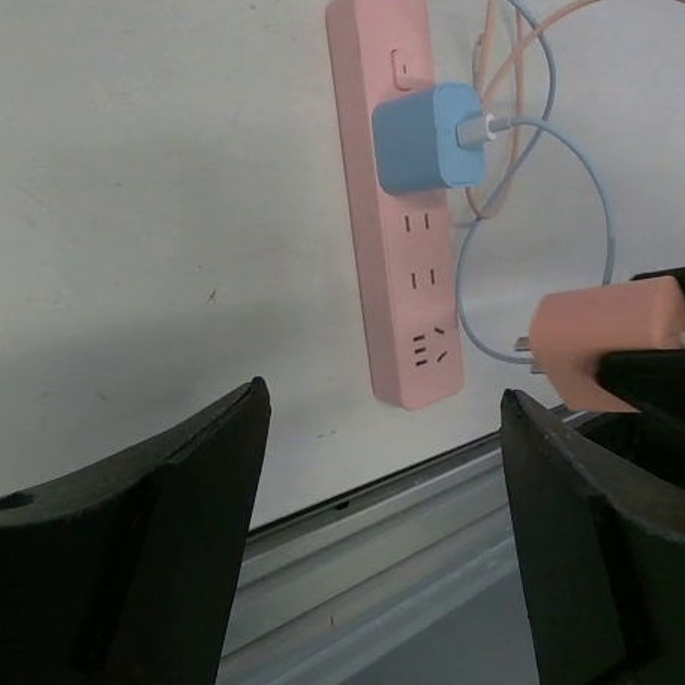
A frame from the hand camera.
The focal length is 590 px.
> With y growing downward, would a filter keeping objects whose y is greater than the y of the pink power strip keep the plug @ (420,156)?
Yes.
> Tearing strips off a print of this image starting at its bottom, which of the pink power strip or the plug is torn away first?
The plug.
